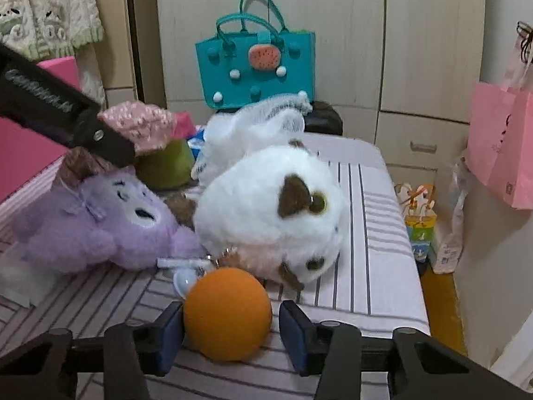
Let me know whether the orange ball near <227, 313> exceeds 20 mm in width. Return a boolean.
true
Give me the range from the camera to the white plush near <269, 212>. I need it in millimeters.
about 155 mm
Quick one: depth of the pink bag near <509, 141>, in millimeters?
about 587 mm
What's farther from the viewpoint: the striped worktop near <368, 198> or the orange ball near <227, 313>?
the striped worktop
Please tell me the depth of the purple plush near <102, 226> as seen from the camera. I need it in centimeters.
about 18.3 cm
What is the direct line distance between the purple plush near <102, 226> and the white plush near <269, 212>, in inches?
about 3.6 in
